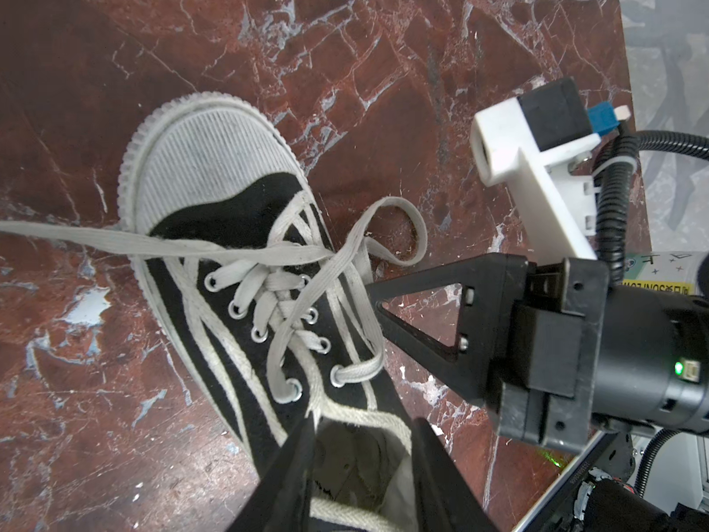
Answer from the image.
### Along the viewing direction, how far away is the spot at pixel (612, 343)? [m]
0.116 meters from the camera.

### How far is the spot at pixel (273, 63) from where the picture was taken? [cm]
18.5 centimeters from the camera.

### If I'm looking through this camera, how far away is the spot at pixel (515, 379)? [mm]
Approximately 114 millimeters.

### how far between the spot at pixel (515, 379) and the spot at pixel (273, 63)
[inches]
Around 8.1 inches.

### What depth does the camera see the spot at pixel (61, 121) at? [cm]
14.7 centimeters, roughly.

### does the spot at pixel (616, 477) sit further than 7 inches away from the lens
yes

